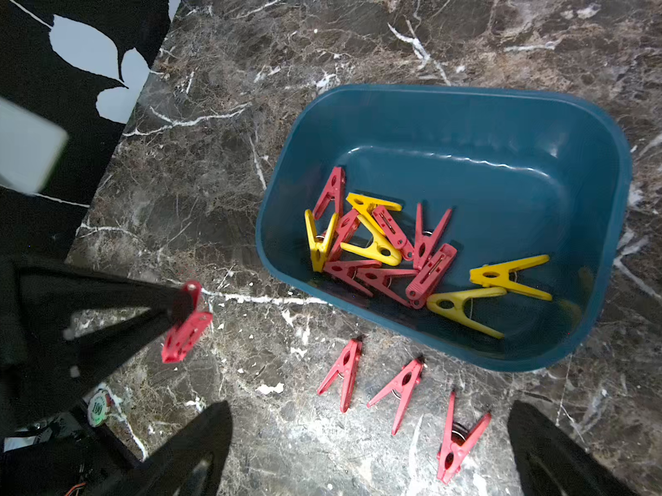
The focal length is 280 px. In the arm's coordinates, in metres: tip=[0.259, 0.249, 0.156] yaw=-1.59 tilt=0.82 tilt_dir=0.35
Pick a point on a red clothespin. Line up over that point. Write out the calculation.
Red clothespin: at (403, 383)
Where the gripper would land: (433, 374)
Offset right in the image ~ -0.023 m
Offset up in the image ~ -0.006 m
Image right, in the arm's axes = (cos(yaw), sin(yaw)) = (cos(-1.59), sin(-1.59)) = (-0.019, -1.000)
Image up, in the arm's axes = (-sin(yaw), cos(yaw)) = (1.000, -0.019)
Move = offset right * image right + offset up * image up = -0.023 * (-0.019, -1.000) + (-0.006) * (1.000, -0.019) = (-0.006, 0.023) m
Goal = tip + move = (0.259, 0.249) + (-0.006, 0.023) = (0.253, 0.272) m
Length of the move = sqrt((-0.006)**2 + 0.023**2) = 0.024 m
Lined up already (within 0.02 m)? 0.024 >= 0.02, so no
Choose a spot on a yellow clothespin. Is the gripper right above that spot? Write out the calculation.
Yellow clothespin: at (456, 298)
Where the gripper would land: (433, 374)
Offset right in the image ~ 0.023 m
Offset up in the image ~ 0.053 m
Image right, in the arm's axes = (cos(yaw), sin(yaw)) = (cos(-1.59), sin(-1.59)) = (-0.019, -1.000)
Image up, in the arm's axes = (-sin(yaw), cos(yaw)) = (1.000, -0.019)
Move = offset right * image right + offset up * image up = 0.023 * (-0.019, -1.000) + 0.053 * (1.000, -0.019) = (0.053, -0.024) m
Goal = tip + move = (0.259, 0.249) + (0.053, -0.024) = (0.312, 0.225) m
Length of the move = sqrt(0.053**2 + (-0.024)**2) = 0.058 m
Lined up (within 0.02 m)? 0.058 >= 0.02, so no
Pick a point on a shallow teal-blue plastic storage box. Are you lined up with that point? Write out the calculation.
Shallow teal-blue plastic storage box: at (522, 159)
Where the gripper would land: (433, 374)
Offset right in the image ~ 0.082 m
Offset up in the image ~ 0.158 m
Image right, in the arm's axes = (cos(yaw), sin(yaw)) = (cos(-1.59), sin(-1.59)) = (-0.019, -1.000)
Image up, in the arm's axes = (-sin(yaw), cos(yaw)) = (1.000, -0.019)
Move = offset right * image right + offset up * image up = 0.082 * (-0.019, -1.000) + 0.158 * (1.000, -0.019) = (0.156, -0.085) m
Goal = tip + move = (0.259, 0.249) + (0.156, -0.085) = (0.415, 0.164) m
Length of the move = sqrt(0.156**2 + (-0.085)**2) = 0.178 m
Lined up (within 0.02 m)? 0.178 >= 0.02, so no
